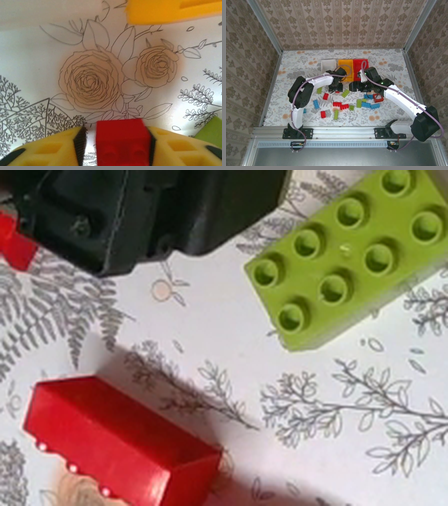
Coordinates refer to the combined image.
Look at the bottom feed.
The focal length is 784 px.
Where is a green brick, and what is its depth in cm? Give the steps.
Pixel: (363, 250)
Edges: (269, 314), (444, 192)
Apparent size = sqrt((444 - 269)**2 + (314 - 192)**2) = 213 px
Physical size ~ 6.3 cm
Distance from the camera = focal length * physical size / apparent size = 784 * 6.3 / 213 = 23.2 cm
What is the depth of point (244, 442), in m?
0.266
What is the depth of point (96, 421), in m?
0.264
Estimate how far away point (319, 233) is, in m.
0.232
